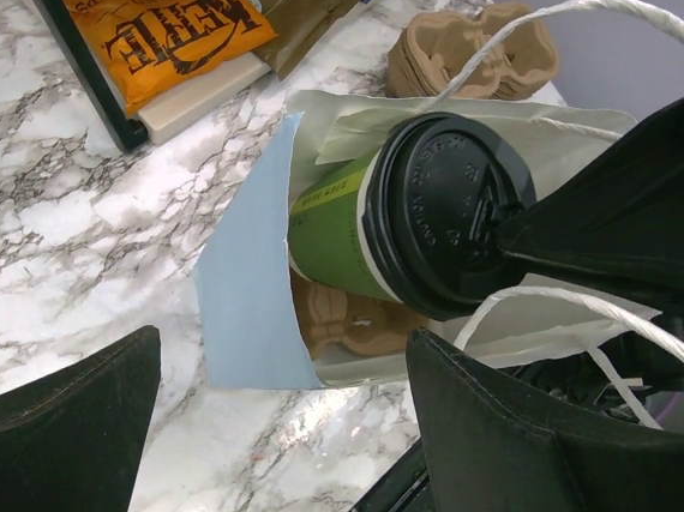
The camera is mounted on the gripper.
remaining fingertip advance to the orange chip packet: 33 cm
